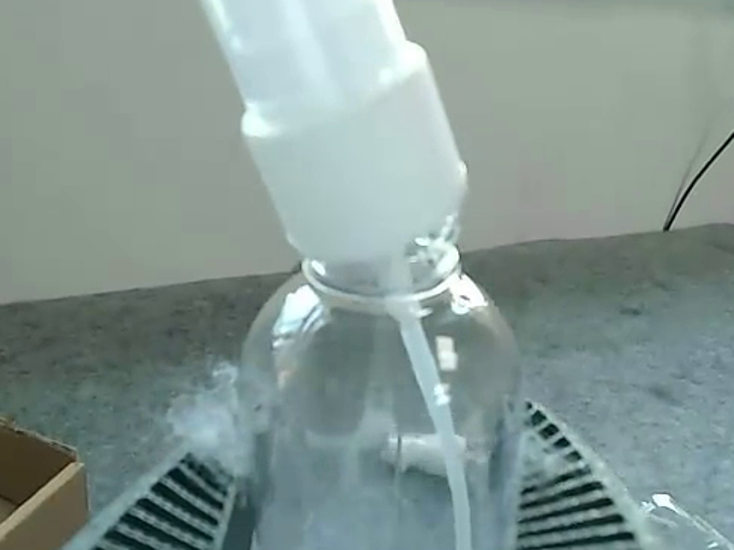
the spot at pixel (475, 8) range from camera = 502 millimetres
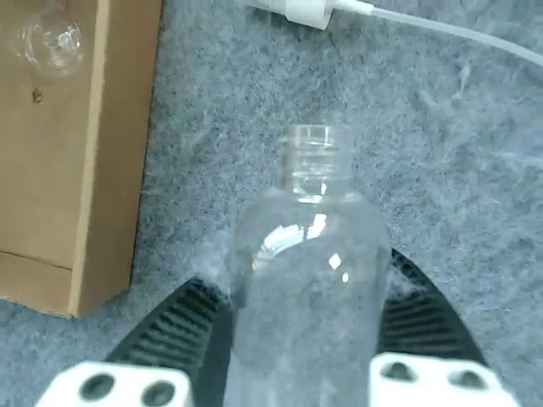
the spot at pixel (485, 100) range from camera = 158 millimetres
